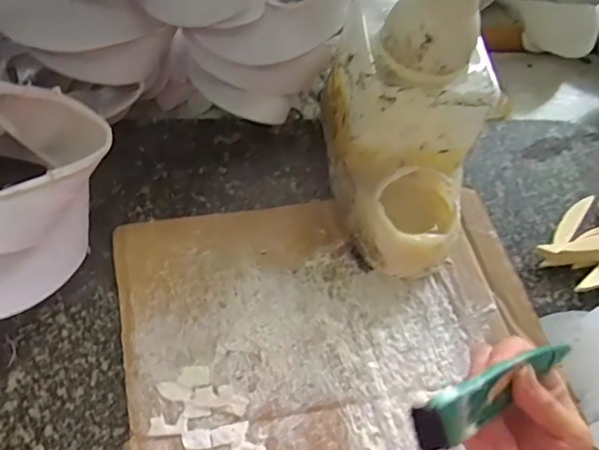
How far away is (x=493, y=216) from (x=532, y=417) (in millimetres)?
219

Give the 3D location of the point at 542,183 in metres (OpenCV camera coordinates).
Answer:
(0.224, -0.040, 0.548)

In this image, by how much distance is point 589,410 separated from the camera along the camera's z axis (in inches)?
16.92

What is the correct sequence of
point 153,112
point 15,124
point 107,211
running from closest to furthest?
point 15,124
point 107,211
point 153,112

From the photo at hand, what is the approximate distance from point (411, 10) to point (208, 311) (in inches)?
10.44

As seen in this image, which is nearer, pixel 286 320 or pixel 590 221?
pixel 286 320

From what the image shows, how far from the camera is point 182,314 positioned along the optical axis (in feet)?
1.353

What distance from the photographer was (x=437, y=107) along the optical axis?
0.418 m

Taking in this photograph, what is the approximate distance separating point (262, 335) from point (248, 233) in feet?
0.294

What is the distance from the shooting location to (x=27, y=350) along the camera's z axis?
0.384 metres

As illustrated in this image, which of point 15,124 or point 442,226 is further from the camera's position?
point 442,226

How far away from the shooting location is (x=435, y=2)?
39.0cm

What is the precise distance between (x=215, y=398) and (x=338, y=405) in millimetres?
89

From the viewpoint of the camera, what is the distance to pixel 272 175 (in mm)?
497

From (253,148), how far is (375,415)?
0.251m

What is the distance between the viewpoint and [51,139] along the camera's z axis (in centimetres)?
39.7

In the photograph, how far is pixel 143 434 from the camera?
1.202 feet

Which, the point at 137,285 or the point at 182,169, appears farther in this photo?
the point at 182,169

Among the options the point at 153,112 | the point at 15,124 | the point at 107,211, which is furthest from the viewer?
the point at 153,112

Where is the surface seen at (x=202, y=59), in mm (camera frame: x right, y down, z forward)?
(-86, -144, 470)

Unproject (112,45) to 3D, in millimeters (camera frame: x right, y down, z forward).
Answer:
(-155, -148, 436)

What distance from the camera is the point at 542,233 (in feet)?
1.698

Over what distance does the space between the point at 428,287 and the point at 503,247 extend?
0.267 feet
